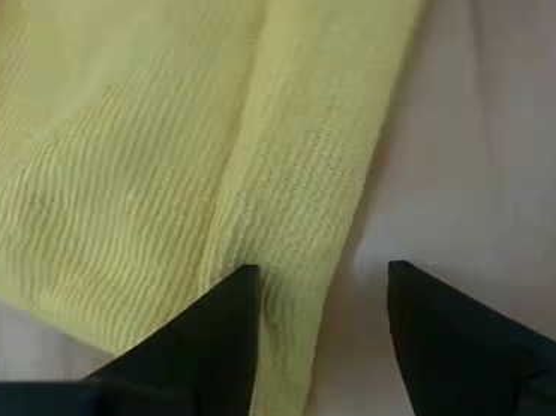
the camera and point <370, 154> less than 0.04 m apart? Yes or no?

No.

the camera and point <421, 238> less than 0.04 m apart? Yes or no?

No.

the camera and point <20, 38> less than 0.22 m apart? Yes or no?

Yes.

the camera and point <523, 172> less than 0.2 m apart? Yes or no?

Yes.

